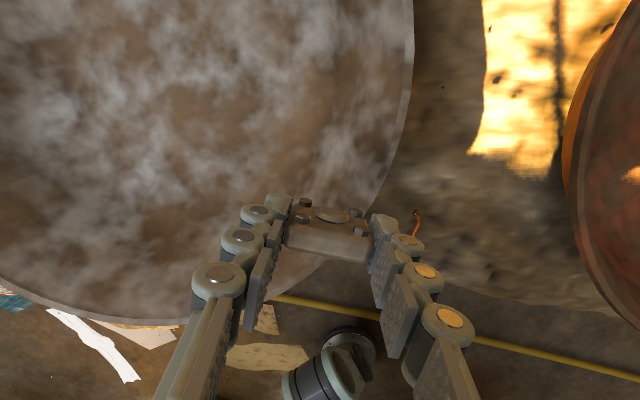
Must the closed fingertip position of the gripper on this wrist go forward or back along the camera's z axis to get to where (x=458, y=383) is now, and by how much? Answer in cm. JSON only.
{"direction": "back", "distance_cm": 7.5}

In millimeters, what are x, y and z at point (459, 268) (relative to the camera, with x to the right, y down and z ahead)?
(142, 70, 322)

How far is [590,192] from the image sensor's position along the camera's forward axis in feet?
0.94

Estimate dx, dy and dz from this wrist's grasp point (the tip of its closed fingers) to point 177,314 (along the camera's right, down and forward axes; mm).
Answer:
(-108, 65, 83)

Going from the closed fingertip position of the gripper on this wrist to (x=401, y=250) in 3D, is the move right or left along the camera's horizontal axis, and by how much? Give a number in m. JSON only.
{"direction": "right", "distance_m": 0.030}

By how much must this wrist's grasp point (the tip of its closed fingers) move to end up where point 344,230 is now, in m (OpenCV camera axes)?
(0.007, -0.005, -0.001)

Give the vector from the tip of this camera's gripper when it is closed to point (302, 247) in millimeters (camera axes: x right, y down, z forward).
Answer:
(-12, 2, -6)

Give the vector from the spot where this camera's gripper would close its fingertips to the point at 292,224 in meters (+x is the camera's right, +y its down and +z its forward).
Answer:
(-0.016, -0.008, -0.006)

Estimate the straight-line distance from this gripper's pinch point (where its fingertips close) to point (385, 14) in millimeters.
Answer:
134

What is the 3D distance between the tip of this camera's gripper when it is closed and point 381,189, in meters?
0.16

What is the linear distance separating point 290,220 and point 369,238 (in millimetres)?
38

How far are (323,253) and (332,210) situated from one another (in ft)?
0.09

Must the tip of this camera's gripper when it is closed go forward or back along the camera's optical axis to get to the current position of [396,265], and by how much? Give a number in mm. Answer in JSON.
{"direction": "back", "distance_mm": 29}

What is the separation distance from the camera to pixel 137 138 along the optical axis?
28.1cm

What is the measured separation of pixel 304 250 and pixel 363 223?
38 mm

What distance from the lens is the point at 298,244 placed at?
0.14 meters

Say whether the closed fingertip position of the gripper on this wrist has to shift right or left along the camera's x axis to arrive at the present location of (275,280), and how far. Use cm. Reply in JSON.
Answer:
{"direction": "left", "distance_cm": 3.6}

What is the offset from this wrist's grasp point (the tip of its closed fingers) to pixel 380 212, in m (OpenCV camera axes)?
(0.054, -0.007, 0.156)

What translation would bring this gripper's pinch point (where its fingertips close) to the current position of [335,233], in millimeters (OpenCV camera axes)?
(3, -4, -5)

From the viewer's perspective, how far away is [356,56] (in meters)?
0.21
